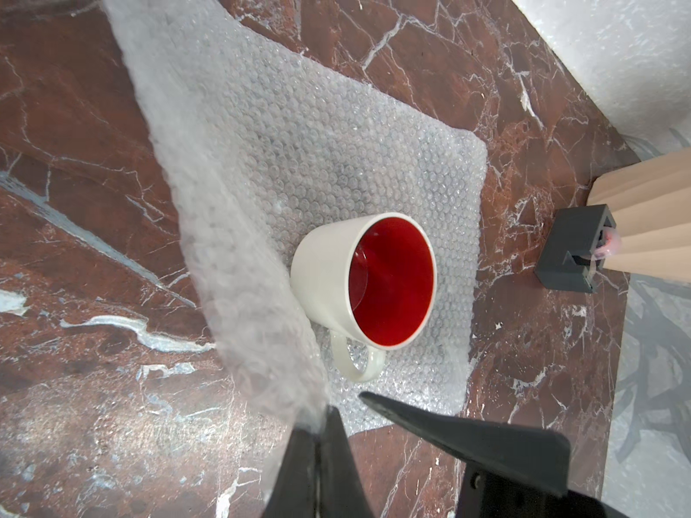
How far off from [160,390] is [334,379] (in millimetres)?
139

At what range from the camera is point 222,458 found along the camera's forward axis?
21.6 centimetres

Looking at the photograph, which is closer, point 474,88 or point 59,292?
point 59,292

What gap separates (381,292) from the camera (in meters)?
0.251

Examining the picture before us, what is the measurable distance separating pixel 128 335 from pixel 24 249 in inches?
2.92

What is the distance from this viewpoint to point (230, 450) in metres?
0.219

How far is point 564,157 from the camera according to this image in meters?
0.490

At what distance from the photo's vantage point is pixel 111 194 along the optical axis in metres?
0.175

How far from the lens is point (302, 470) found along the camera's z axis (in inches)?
2.66

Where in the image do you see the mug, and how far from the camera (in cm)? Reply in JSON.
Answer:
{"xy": [328, 274], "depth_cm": 19.2}

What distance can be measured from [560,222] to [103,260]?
557 mm

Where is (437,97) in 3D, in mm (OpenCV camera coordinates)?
(101, -170, 336)

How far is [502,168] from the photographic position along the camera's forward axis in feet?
1.326

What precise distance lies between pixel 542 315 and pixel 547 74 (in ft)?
1.098

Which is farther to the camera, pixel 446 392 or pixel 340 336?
pixel 446 392

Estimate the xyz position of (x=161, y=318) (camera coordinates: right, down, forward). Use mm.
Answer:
(-130, 39, 192)

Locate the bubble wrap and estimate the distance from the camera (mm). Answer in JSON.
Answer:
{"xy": [310, 148], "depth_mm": 252}

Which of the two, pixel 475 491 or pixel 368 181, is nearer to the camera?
pixel 475 491

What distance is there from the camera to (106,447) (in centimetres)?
17.6
